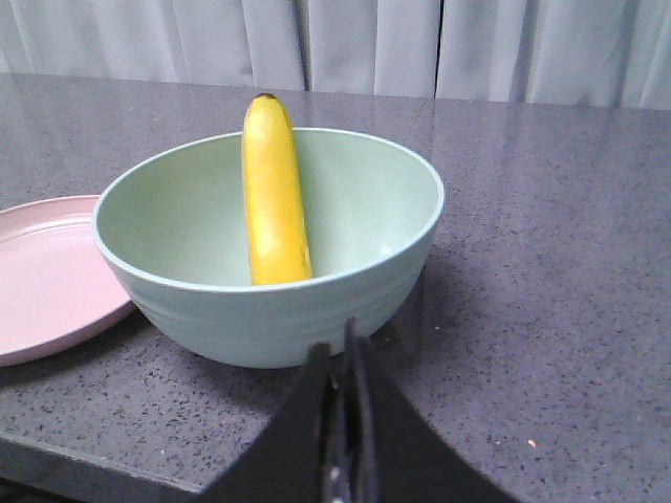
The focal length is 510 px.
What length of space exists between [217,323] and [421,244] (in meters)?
0.106

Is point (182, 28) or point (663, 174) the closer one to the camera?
point (663, 174)

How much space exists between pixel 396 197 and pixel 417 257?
0.320ft

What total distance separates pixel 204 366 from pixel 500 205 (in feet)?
0.995

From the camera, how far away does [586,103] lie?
70.5cm

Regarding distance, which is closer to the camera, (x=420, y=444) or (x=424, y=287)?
(x=420, y=444)

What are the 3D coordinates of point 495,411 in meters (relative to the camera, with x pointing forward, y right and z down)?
(0.283, 0.089, 0.093)

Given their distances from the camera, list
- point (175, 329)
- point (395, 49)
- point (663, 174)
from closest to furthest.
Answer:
point (175, 329) < point (663, 174) < point (395, 49)

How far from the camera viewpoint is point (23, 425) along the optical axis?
284mm

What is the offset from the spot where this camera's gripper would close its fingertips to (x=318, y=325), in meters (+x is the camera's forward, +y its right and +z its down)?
(0.130, -0.010, 0.009)

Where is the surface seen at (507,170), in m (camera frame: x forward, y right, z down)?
(0.543, 0.184, -0.072)

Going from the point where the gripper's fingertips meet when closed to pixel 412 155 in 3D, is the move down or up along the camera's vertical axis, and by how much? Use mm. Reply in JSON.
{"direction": "up", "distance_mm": 86}

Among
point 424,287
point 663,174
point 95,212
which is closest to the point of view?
point 95,212

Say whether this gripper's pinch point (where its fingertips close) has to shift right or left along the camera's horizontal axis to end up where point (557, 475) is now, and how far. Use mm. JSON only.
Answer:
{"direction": "right", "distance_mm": 105}

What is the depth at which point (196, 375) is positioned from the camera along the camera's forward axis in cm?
31.1

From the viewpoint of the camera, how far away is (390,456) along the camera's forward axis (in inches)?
2.78

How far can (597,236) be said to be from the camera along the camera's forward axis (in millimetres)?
429

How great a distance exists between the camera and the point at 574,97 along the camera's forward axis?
705 mm

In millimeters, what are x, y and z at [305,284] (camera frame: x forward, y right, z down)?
(225, -12, 20)

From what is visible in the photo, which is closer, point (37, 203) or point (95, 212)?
point (95, 212)

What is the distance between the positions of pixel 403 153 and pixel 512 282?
0.420 feet

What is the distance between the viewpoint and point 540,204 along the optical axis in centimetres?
47.7

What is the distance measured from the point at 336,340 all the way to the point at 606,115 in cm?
57.9

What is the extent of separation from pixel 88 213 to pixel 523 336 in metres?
0.364

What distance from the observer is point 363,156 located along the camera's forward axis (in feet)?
1.218

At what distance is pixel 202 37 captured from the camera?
812 mm

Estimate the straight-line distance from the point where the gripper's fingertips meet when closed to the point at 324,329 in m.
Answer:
0.135
